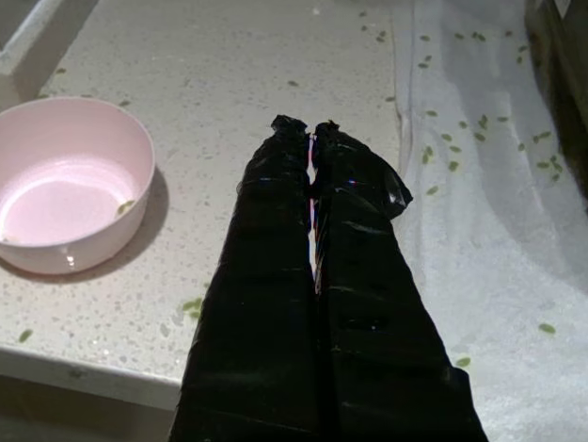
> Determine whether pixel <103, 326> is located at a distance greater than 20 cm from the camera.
Yes
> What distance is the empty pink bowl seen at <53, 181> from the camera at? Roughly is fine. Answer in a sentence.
That's 40 cm.
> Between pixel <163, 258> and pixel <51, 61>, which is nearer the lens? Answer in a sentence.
That's pixel <163, 258>.
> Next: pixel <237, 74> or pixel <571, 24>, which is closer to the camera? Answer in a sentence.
That would be pixel <571, 24>.
